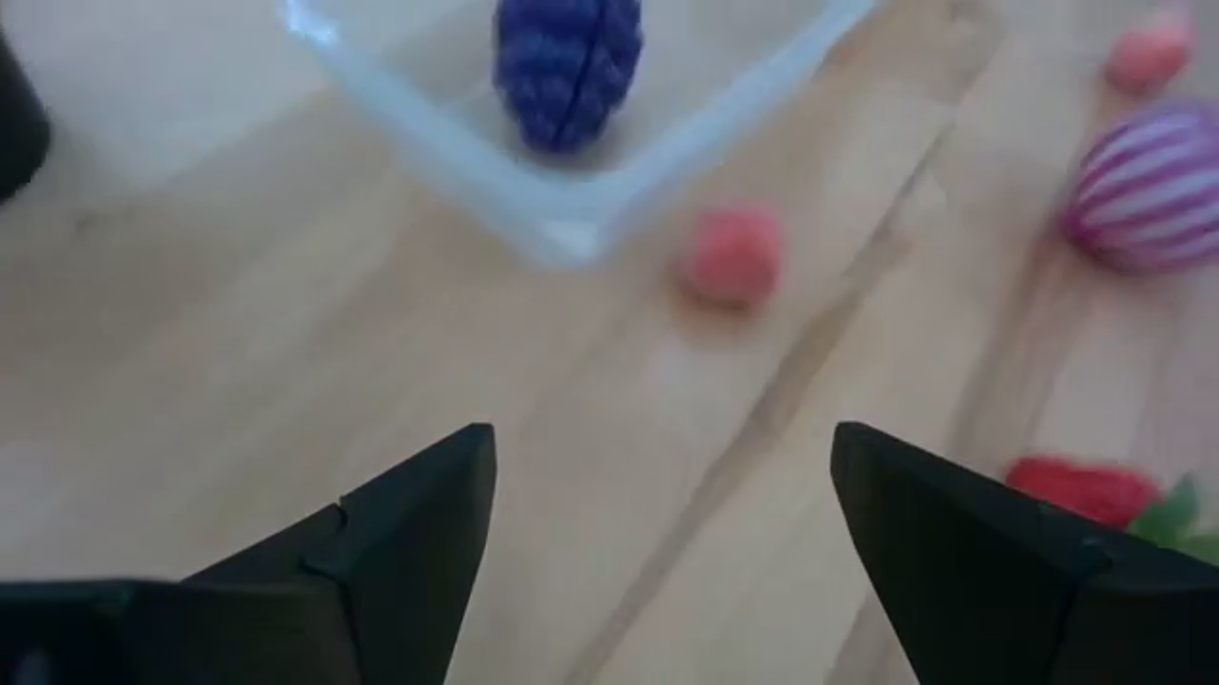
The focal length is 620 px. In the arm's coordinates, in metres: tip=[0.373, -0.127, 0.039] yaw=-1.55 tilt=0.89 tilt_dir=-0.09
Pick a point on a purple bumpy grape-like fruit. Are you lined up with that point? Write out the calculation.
Purple bumpy grape-like fruit: at (568, 40)
Where the gripper would land if it went straight down: (628, 525)
Error right in the image ≈ -0.023 m
Error up in the image ≈ 0.134 m
Image right, in the arm's axes = (cos(yaw), sin(yaw)) = (cos(-1.55), sin(-1.55)) = (0.021, -1.000)
Image up, in the arm's axes = (-sin(yaw), cos(yaw)) = (1.000, 0.021)
Move = error right * image right + error up * image up = -0.023 * (0.021, -1.000) + 0.134 * (1.000, 0.021) = (0.134, 0.026) m
Target = tip + move = (0.373, -0.127) + (0.134, 0.026) = (0.507, -0.101) m
Length of the move = sqrt(0.134^2 + 0.026^2) = 0.136 m
Lined up (within 0.02 m)? 0.136 >= 0.02, so no
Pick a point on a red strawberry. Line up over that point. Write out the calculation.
Red strawberry: at (1107, 493)
Where the gripper would land if it went straight down: (628, 525)
Error right in the image ≈ 0.106 m
Error up in the image ≈ 0.003 m
Image right, in the arm's axes = (cos(yaw), sin(yaw)) = (cos(-1.55), sin(-1.55)) = (0.021, -1.000)
Image up, in the arm's axes = (-sin(yaw), cos(yaw)) = (1.000, 0.021)
Move = error right * image right + error up * image up = 0.106 * (0.021, -1.000) + 0.003 * (1.000, 0.021) = (0.005, -0.106) m
Target = tip + move = (0.373, -0.127) + (0.005, -0.106) = (0.378, -0.233) m
Length of the move = sqrt(0.005^2 + (-0.106)^2) = 0.106 m
Lined up already (within 0.02 m)? 0.106 >= 0.02, so no
